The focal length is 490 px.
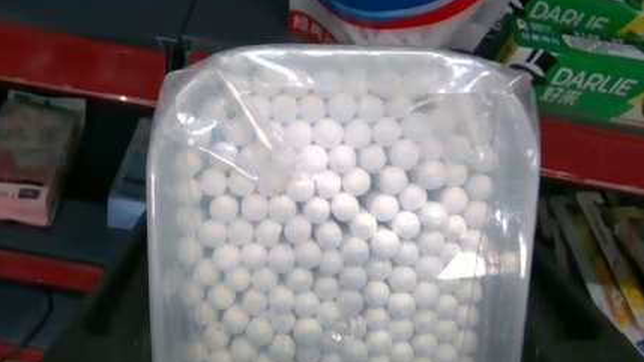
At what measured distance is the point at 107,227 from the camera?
685 millimetres

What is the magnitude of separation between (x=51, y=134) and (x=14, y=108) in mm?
79

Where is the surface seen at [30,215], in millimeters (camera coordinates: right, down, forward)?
(-399, 48, 641)

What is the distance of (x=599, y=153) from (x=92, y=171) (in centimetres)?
65.2

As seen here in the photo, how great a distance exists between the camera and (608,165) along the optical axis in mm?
362

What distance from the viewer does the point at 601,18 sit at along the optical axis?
1.182 ft

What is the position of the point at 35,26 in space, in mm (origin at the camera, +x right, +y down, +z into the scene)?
(-185, -100, 308)

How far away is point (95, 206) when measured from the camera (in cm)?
69.7

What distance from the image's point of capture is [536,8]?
36.0cm

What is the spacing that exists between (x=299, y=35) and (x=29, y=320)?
0.928m

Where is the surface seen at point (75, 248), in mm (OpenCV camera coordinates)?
(-345, 95, 659)

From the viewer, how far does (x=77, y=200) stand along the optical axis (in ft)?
2.293

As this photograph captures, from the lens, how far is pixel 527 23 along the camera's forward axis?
0.329 m

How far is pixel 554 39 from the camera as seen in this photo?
1.060 feet

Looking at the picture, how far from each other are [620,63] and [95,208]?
0.648 m

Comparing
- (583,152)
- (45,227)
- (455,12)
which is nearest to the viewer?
(455,12)

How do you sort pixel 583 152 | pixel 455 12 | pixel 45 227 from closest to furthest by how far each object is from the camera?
pixel 455 12 → pixel 583 152 → pixel 45 227

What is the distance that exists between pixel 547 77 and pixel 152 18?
0.859 feet

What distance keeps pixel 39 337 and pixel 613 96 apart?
1.040m

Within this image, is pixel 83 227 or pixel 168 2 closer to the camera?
pixel 168 2

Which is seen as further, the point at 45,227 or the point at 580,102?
the point at 45,227

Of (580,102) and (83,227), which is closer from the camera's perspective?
(580,102)

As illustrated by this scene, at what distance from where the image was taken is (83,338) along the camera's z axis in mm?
76
